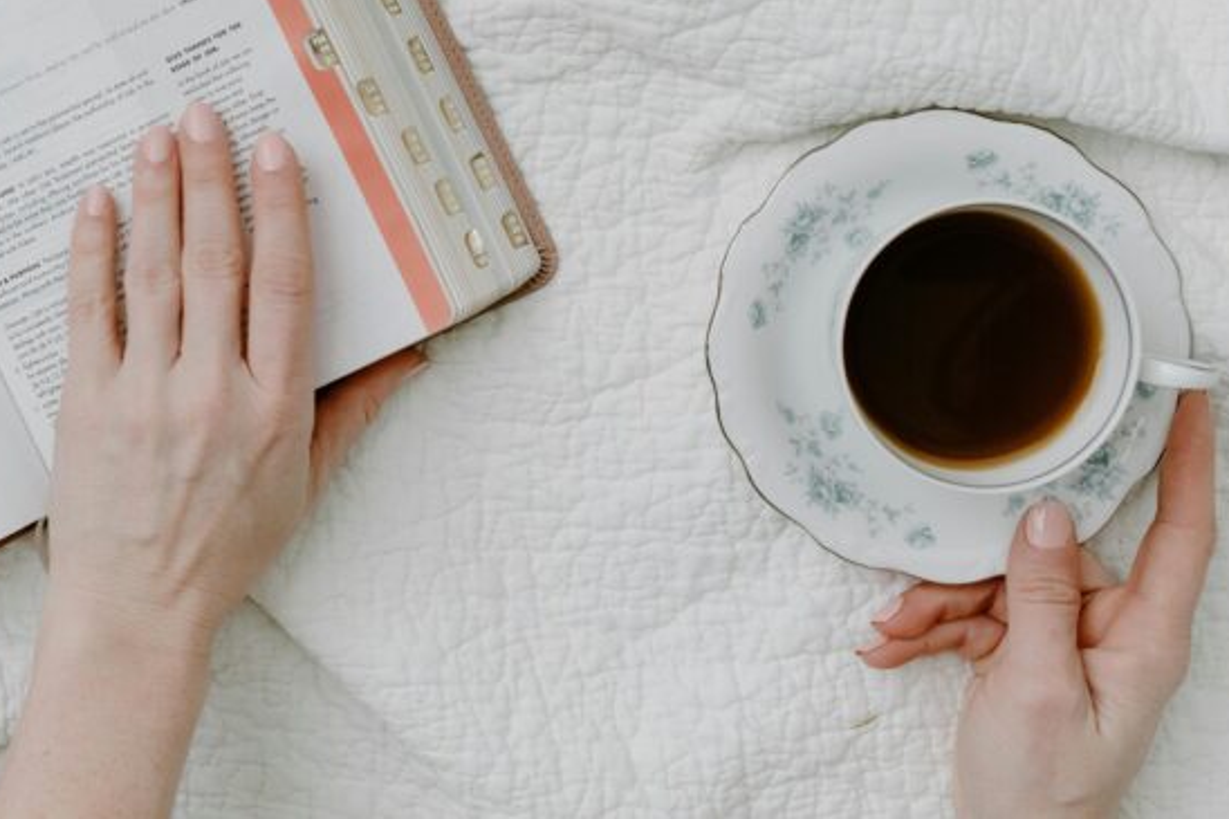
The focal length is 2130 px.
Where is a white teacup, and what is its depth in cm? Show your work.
Pixel: (1097, 393)
Endpoints: (837, 362), (1214, 371)
Size in the image = √((1214 - 837)² + (371 - 362)²) = 377 px
Real size ≈ 11.2 cm
Depth = focal length · real size / size in the image = 2130 · 11.2 / 377 = 63.3 cm
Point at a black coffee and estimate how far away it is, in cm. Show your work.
Pixel: (972, 337)
Endpoints: (866, 413), (1075, 263)
Size in the image = √((1075 - 866)² + (413 - 263)²) = 257 px
Real size ≈ 7.9 cm
Depth = focal length · real size / size in the image = 2130 · 7.9 / 257 = 65.5 cm
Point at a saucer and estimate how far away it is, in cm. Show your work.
Pixel: (801, 357)
Endpoints: (806, 528), (1035, 129)
Size in the image = √((1035 - 806)² + (528 - 129)²) = 460 px
Real size ≈ 14.2 cm
Depth = focal length · real size / size in the image = 2130 · 14.2 / 460 = 65.8 cm
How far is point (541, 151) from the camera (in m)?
0.688
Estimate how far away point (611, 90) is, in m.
0.688
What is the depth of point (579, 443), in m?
0.691
